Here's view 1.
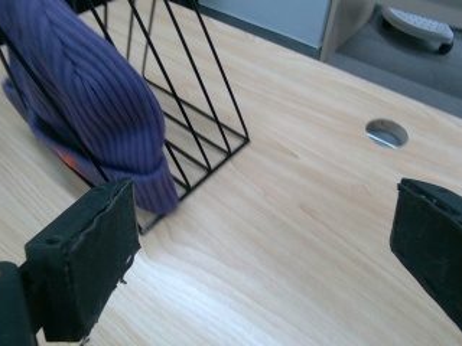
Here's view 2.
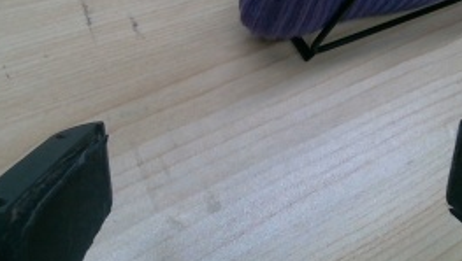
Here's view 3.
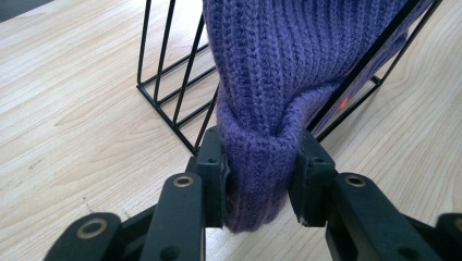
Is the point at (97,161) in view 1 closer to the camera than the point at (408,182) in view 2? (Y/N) N
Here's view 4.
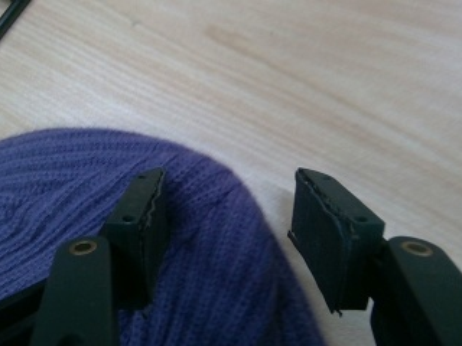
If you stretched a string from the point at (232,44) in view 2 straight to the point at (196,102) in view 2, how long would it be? 3.8 cm
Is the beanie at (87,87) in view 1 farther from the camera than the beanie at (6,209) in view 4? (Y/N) Y
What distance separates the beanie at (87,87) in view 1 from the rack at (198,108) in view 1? 19.7 cm
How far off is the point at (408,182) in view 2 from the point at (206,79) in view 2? 10.0 cm
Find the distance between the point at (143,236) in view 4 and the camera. 7.0 cm
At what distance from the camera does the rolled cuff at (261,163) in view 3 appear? 7.6 cm
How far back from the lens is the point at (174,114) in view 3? 20.6 cm
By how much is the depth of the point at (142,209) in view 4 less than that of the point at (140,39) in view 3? 19.5 cm
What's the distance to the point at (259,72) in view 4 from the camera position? 13.8 cm
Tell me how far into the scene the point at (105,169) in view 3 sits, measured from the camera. 19.8 cm
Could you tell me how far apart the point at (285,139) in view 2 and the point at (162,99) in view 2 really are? 5.9 cm
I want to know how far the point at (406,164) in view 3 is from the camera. 20.0 cm
